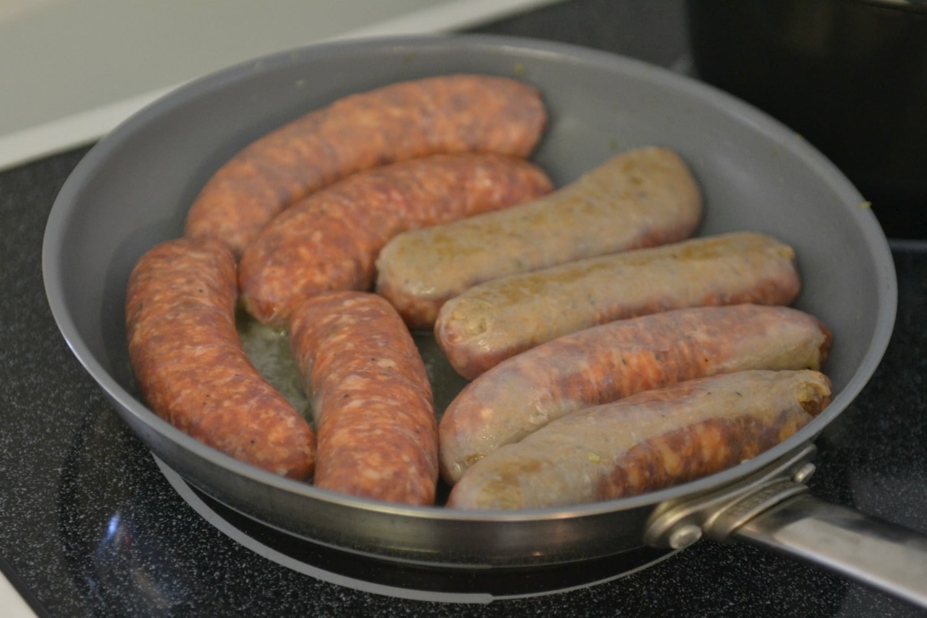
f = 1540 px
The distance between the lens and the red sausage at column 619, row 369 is 0.48 meters.
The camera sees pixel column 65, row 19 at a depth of 0.59 meters.
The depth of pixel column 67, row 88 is 0.61 meters.
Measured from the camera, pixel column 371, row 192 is 0.54 meters away.
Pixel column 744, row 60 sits 0.55 meters from the camera.
